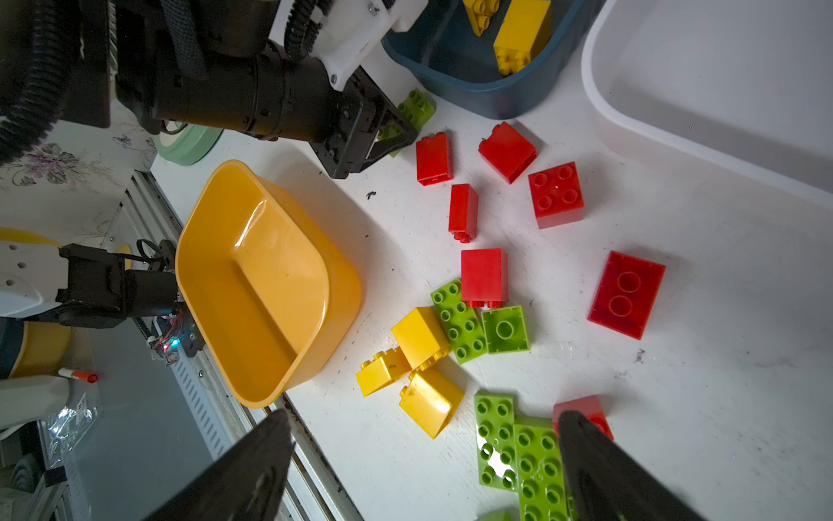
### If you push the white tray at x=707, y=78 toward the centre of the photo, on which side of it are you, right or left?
right

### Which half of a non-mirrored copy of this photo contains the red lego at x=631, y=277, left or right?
right

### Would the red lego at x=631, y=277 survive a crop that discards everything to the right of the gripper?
no

